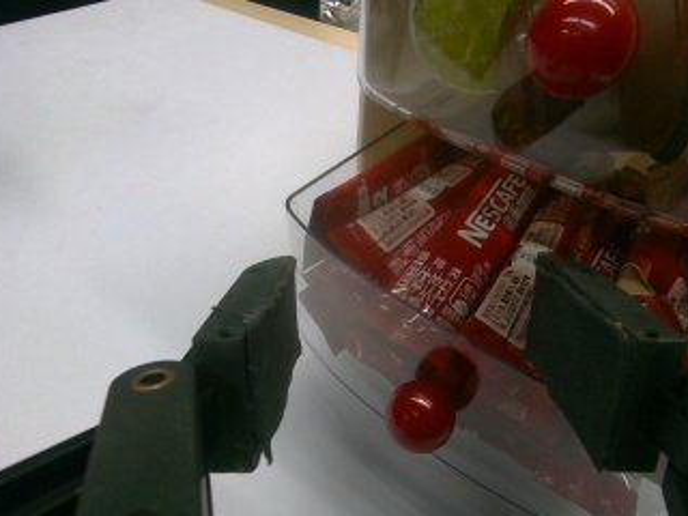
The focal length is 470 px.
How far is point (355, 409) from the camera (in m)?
0.177
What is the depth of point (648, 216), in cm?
10.3
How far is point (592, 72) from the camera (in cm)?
7.5
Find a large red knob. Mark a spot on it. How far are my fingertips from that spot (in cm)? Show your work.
Where the fingertips would meet: at (407, 293), depth ≈ 11.2 cm
Large red knob: at (581, 44), depth ≈ 7.4 cm
Ahead = object depth - fingertip depth = 7.4 - 11.2 = -3.8 cm
Right of the fingertips ≈ 2.5 cm
Down from the fingertips ≈ -4.2 cm
Total distance = √(ahead² + right² + down²) = √((-3.8)² + 2.5² + (-4.2)²) = 6.2 cm
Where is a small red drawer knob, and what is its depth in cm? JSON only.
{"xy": [422, 416], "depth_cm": 10.0}
